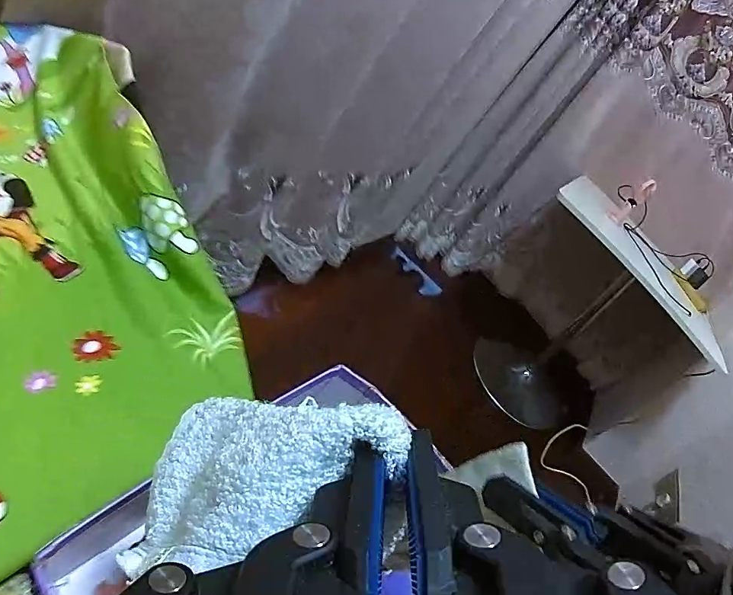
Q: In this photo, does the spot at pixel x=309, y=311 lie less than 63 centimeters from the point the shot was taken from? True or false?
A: false
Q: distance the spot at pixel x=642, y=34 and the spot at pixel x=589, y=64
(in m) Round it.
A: Straight line: 0.23 meters.
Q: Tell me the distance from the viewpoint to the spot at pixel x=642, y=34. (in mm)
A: The spot at pixel x=642, y=34 sits about 1161 millimeters away.
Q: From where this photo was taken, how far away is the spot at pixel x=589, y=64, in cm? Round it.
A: It's 127 centimeters away.
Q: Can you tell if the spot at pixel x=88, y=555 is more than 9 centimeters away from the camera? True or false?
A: true
